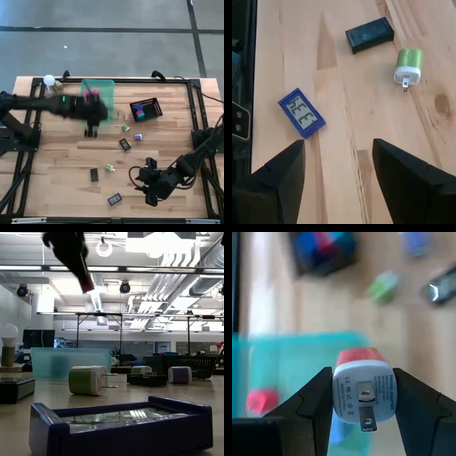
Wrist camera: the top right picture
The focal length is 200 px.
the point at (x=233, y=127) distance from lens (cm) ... 23.2
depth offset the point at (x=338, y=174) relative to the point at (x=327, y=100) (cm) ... -3.9
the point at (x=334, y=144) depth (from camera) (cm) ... 25.2
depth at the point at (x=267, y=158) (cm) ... 25.6
